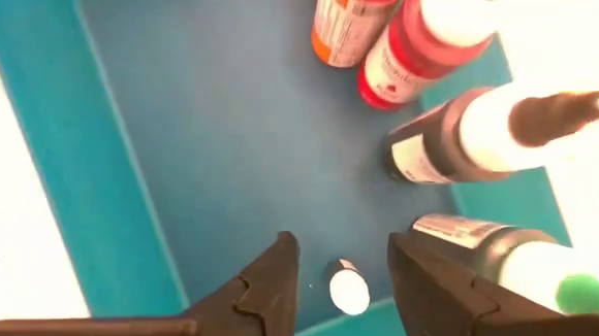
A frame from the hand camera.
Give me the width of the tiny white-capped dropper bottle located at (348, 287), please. 1.8 cm
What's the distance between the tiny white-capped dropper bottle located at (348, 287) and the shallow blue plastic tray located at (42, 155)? 13.5 cm
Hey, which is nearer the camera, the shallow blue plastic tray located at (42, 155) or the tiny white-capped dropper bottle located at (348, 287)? the shallow blue plastic tray
